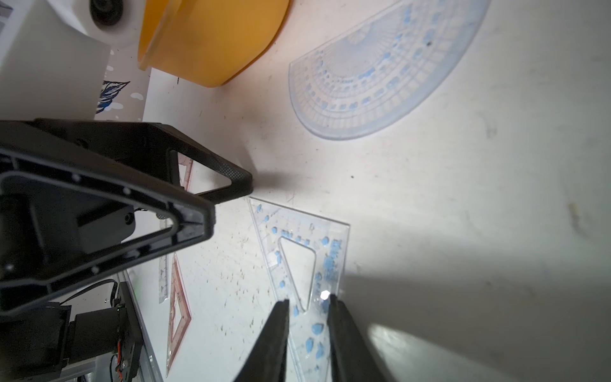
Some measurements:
Query: Where is the bluish protractor at (357, 84) left-right relative to the gripper fingers, and how far? [mm]
Result: 25 right
Query: At what distance from the camera does the bluish protractor at (357, 84) appear? [mm] Number only.
Result: 106
